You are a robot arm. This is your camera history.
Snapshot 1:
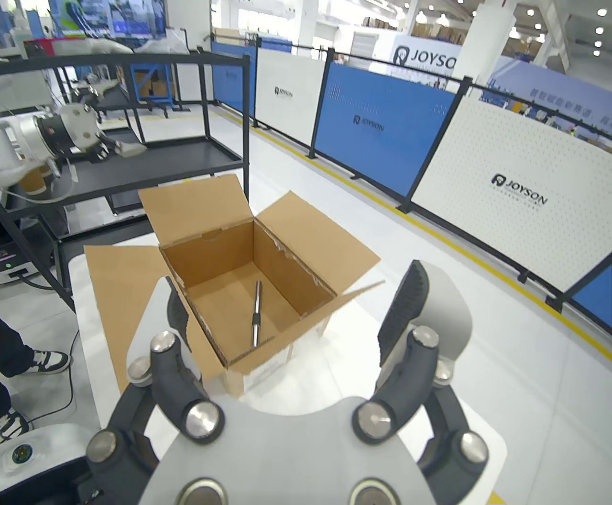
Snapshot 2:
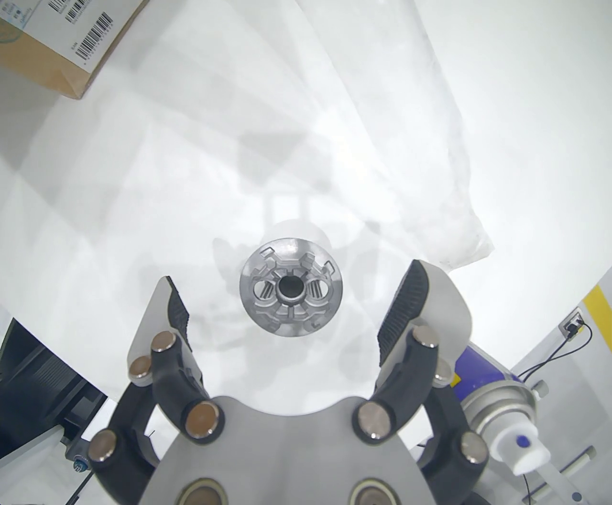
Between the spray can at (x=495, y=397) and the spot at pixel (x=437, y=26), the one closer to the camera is the spray can at (x=495, y=397).
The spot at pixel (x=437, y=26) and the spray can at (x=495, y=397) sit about two hundred thirty-three millimetres from each other.
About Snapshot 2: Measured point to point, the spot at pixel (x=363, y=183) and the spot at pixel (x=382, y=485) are one hundred sixty-three millimetres apart.
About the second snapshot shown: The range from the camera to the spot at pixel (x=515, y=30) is one hundred forty-eight millimetres.
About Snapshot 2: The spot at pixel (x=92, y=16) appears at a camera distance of one hundred twenty-two millimetres.
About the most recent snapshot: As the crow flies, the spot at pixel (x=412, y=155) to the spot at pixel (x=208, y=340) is two hundred twenty-two millimetres.
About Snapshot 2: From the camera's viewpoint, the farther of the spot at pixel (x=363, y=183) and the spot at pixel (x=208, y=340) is the spot at pixel (x=208, y=340).
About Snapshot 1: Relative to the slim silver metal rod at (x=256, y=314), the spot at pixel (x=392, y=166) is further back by one thousand seven hundred thirty-six millimetres.
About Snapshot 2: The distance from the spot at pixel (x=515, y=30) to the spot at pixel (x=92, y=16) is two hundred ninety millimetres.
